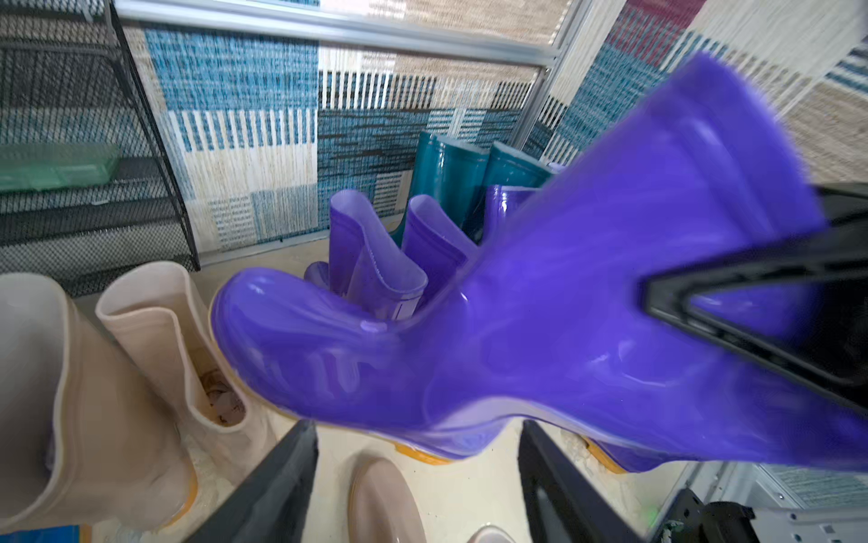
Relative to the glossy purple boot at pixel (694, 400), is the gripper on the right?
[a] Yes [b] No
b
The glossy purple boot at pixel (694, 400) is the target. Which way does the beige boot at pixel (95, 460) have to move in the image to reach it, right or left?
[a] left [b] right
b
